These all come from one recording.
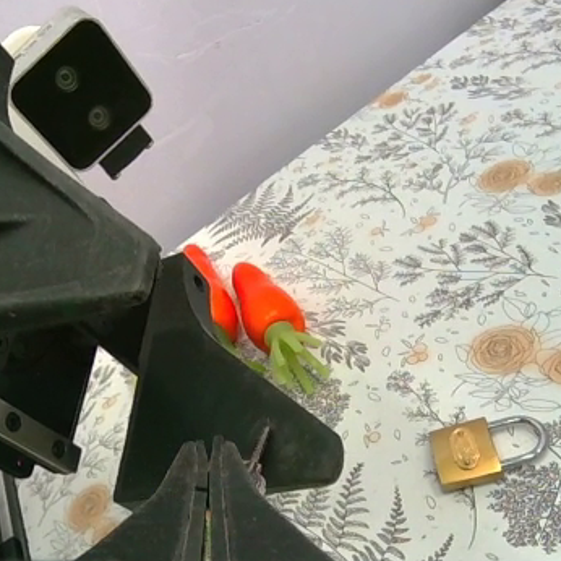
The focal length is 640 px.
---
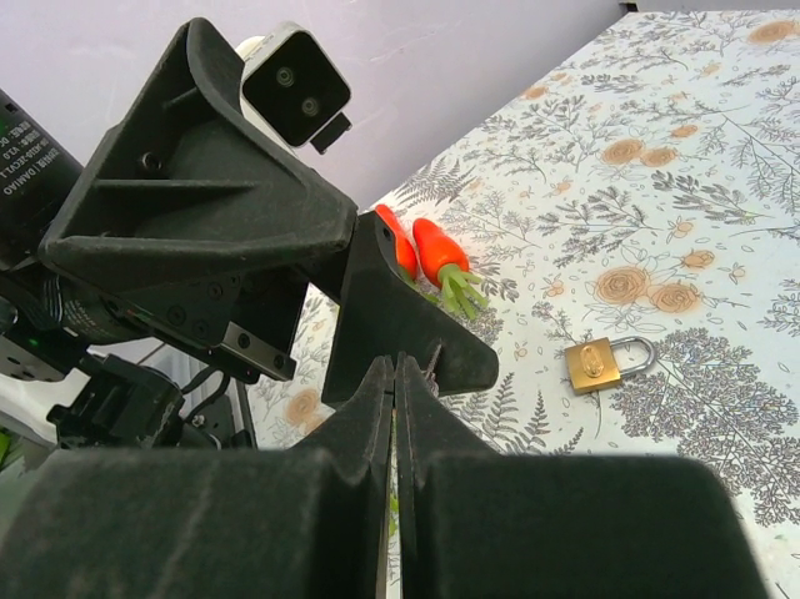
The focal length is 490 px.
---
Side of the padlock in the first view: right.
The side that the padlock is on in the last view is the right.
